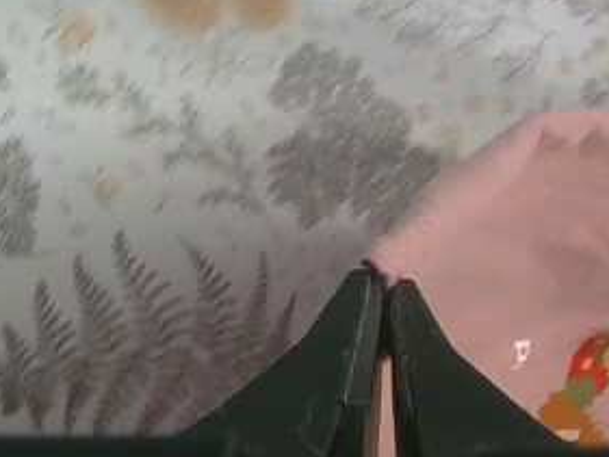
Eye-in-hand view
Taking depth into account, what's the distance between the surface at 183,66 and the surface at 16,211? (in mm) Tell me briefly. The distance from the surface at 183,66 to the surface at 16,211 is 94 millimeters.
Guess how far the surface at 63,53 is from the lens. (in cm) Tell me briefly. The camera sees the surface at 63,53 at a depth of 35 centimeters.
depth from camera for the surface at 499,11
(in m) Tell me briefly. From where the picture was taken, the surface at 499,11 is about 0.49 meters away.
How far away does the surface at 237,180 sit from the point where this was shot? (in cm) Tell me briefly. The distance from the camera to the surface at 237,180 is 40 centimeters.
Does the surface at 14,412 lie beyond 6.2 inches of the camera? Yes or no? yes
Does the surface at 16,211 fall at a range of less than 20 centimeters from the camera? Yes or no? no
